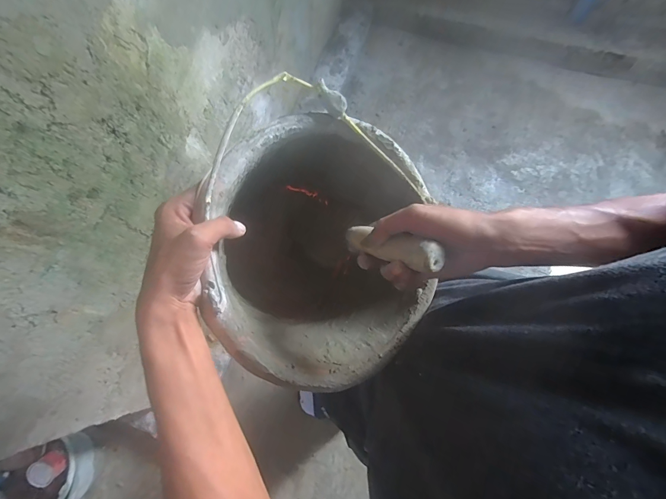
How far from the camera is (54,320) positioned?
1.929 ft

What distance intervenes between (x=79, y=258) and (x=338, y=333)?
19.20 inches

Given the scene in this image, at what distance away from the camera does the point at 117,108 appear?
551mm

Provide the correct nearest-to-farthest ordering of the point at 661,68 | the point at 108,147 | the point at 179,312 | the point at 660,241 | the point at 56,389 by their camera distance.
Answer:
the point at 179,312, the point at 660,241, the point at 108,147, the point at 56,389, the point at 661,68

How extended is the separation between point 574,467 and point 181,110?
800 mm

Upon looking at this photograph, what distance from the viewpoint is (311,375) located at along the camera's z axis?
36.2cm

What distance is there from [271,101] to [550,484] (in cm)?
120.3

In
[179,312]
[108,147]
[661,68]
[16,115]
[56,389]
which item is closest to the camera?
[179,312]

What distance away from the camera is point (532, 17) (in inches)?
60.20

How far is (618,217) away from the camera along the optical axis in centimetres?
33.3

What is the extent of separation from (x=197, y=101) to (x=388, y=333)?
2.174 feet

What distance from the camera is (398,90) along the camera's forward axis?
5.360 ft

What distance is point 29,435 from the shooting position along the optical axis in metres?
0.630

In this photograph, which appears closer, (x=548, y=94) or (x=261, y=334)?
(x=261, y=334)

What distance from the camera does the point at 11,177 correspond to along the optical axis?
429 mm

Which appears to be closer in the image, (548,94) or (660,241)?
(660,241)

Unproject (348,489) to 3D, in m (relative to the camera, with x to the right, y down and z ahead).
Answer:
(0.049, 0.832, 1.232)

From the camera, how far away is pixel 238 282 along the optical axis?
53.5 centimetres

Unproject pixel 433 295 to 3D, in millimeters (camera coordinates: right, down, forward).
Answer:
(121, 55, 430)

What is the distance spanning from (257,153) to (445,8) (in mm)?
1702

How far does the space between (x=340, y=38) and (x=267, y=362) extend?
1645 millimetres

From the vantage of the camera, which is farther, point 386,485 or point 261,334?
point 261,334

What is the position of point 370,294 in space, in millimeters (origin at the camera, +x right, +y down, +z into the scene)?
(56, 68, 528)
